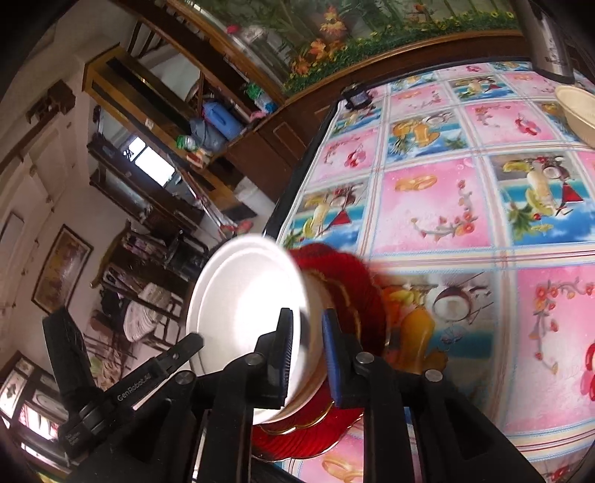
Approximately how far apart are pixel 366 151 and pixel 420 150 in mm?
94

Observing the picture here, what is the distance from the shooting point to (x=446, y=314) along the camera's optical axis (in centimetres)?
14.7

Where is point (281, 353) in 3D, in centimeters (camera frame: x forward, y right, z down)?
(8.3, -0.9, 3.8)

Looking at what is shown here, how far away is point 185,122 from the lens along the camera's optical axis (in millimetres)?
1619

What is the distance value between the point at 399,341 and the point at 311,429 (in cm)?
9.5

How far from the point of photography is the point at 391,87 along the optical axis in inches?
16.47

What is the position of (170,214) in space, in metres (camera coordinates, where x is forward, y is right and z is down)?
(3.089, -2.068, -0.643)

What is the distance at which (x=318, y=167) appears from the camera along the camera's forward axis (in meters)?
0.392

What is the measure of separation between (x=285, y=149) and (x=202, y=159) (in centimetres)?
79.3

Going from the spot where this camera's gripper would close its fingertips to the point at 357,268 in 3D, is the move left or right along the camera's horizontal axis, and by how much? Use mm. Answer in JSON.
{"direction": "right", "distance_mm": 41}

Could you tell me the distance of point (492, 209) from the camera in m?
0.157

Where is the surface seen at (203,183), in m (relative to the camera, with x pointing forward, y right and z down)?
(2.003, -0.974, -0.704)

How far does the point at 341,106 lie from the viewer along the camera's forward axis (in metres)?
0.518

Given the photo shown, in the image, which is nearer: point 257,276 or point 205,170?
point 257,276

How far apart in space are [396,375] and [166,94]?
95.58 inches

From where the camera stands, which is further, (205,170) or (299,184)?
(205,170)

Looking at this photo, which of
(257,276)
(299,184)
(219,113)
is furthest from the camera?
(219,113)

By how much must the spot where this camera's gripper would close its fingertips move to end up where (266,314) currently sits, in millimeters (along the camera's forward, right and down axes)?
(60, -32, 14)

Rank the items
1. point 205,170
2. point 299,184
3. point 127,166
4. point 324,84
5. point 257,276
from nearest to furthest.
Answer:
1. point 257,276
2. point 299,184
3. point 324,84
4. point 205,170
5. point 127,166

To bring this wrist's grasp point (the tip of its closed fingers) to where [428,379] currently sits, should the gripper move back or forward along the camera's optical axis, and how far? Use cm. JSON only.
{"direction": "back", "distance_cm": 6.5}

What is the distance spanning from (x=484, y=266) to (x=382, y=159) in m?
0.214

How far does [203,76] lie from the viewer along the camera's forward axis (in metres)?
1.263

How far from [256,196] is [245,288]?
1.775 metres

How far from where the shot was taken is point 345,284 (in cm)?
18.1

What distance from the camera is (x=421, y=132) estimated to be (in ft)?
0.898

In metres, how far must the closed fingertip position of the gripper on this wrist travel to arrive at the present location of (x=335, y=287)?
0.064

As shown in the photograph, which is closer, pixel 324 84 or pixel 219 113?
pixel 324 84
